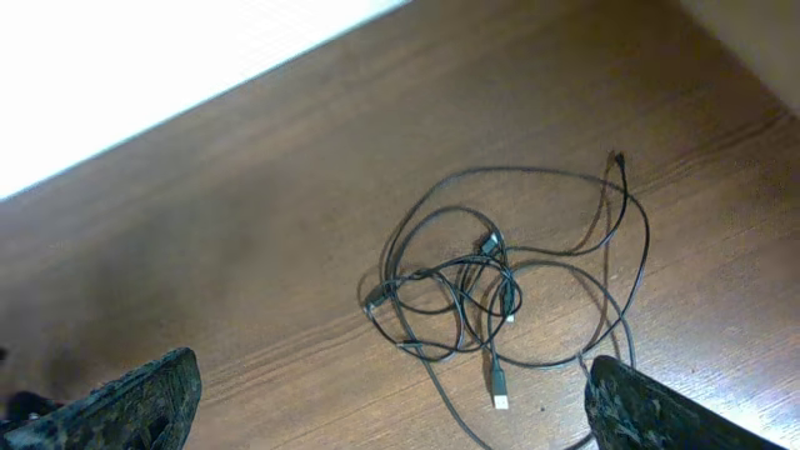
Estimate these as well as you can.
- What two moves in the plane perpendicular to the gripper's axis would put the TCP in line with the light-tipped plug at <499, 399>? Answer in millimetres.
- Right: 102 millimetres, then down: 260 millimetres.
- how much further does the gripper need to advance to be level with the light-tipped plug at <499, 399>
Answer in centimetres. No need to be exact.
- About 23 centimetres.
